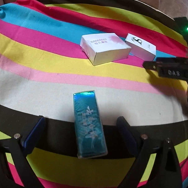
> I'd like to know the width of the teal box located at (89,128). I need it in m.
0.026 m.
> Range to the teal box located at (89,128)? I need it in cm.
8.2 cm.
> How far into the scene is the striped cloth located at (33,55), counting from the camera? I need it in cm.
16.2 cm.
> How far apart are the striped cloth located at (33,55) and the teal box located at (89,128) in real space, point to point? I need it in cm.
16.5 cm.
